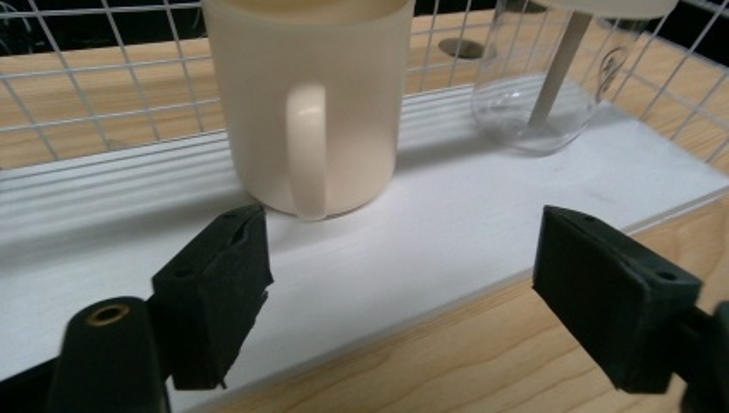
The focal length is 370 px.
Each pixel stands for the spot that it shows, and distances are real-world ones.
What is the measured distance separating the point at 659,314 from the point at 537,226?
5.31 inches

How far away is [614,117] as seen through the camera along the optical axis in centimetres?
27.0

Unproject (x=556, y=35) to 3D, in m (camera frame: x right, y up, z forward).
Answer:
(0.091, 0.082, 0.177)

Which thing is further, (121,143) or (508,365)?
(121,143)

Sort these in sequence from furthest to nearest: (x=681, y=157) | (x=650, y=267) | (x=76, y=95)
1. (x=76, y=95)
2. (x=681, y=157)
3. (x=650, y=267)

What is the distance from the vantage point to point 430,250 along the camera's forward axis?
0.176 metres

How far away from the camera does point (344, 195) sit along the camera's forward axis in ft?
0.573

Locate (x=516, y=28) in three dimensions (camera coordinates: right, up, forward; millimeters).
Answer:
(77, 90, 188)

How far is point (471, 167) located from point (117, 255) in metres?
0.184

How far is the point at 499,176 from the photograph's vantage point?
0.215 metres

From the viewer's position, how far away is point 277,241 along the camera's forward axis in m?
0.173

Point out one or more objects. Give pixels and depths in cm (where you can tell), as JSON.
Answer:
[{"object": "cream mug", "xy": [306, 95], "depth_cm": 11.6}, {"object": "clear stemmed glass", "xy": [551, 78]}]

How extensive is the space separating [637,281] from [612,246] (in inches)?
0.40

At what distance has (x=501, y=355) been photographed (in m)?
0.160

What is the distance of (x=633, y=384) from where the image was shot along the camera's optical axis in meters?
0.067

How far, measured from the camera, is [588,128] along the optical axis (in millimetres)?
257

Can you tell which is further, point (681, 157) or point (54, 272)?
point (681, 157)
